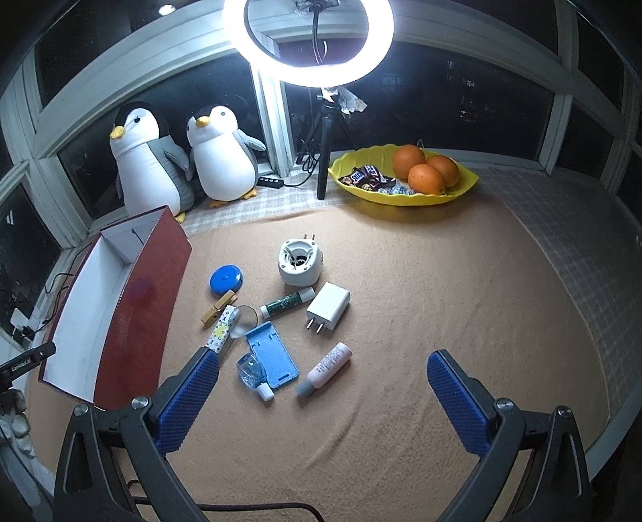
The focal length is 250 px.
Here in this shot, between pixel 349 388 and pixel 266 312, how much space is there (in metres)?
0.135

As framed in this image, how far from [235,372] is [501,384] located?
0.320 meters

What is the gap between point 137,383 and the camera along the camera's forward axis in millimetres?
212

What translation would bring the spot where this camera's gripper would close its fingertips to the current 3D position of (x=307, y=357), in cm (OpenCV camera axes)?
(-1.8, 5.3, 14.4)

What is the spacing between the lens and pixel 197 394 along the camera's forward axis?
0.085 meters

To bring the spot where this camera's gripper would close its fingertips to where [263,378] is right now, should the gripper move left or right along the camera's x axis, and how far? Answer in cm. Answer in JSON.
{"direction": "left", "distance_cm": 6.5}

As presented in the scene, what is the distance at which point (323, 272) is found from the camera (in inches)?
13.68

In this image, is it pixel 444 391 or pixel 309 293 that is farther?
pixel 309 293

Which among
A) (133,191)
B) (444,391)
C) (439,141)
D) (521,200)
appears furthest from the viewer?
(439,141)

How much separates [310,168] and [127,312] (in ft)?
1.565

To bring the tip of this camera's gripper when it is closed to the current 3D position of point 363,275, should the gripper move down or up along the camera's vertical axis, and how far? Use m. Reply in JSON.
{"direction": "up", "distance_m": 0.041}

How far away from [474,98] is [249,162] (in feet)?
1.957

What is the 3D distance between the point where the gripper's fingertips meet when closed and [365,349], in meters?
0.158

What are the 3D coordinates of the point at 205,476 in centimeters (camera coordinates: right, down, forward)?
(-12.9, 21.7, 18.5)

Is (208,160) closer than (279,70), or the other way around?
(279,70)

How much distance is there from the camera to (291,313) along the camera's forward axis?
311 millimetres

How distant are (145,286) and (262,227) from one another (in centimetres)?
22.5

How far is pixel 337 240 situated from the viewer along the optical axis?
38.5 centimetres

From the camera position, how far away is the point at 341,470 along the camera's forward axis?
0.191 metres

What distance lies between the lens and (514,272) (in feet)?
1.033

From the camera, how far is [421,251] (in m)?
0.356

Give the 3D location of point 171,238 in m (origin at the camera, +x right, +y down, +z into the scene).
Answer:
(-0.242, -0.064, 0.339)

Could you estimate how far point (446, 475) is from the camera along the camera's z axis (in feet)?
0.557

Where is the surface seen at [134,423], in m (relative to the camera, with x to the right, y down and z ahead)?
(-0.061, 0.046, 0.052)

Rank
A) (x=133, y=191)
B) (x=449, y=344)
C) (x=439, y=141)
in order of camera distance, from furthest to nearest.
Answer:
(x=439, y=141) → (x=133, y=191) → (x=449, y=344)

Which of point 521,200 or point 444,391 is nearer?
point 444,391

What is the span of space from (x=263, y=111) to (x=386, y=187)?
300mm
